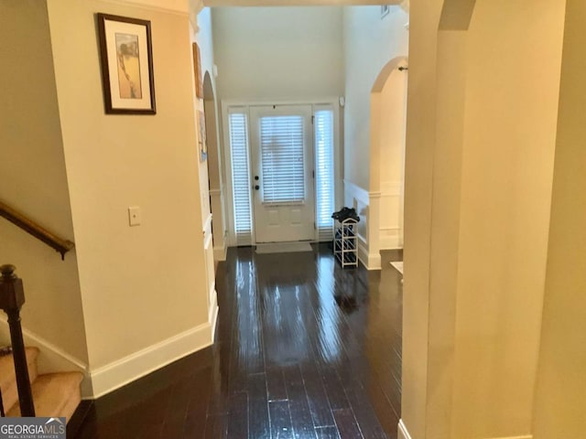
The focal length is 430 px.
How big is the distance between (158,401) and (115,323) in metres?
0.57

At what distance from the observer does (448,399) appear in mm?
1784

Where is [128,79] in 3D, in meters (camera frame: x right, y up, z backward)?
(-1.01, 0.86, -2.66)

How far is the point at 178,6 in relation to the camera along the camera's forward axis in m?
2.87

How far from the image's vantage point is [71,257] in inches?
101

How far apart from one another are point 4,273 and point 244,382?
68.6 inches

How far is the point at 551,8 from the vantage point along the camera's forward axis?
1650 mm

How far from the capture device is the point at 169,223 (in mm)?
3010

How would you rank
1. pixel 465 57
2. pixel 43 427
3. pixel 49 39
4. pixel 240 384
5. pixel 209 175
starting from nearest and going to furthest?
pixel 465 57
pixel 43 427
pixel 49 39
pixel 240 384
pixel 209 175

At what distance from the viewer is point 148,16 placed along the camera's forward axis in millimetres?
2729

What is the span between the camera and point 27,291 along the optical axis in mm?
2570

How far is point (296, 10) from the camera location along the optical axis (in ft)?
19.2

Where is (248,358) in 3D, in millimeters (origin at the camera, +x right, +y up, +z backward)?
(-321, -1008, -3125)

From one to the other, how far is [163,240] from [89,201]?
22.8 inches

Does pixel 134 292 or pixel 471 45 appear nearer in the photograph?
pixel 471 45

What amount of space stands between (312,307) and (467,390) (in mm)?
2201

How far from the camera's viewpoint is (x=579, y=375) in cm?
92

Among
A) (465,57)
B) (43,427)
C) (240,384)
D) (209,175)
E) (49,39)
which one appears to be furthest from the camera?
(209,175)

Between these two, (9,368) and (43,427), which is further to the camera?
(9,368)

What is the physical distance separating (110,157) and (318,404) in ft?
6.36

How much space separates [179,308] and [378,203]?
273 centimetres

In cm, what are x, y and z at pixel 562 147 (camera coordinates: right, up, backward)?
(58, 15, -93)

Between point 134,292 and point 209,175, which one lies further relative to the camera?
point 209,175
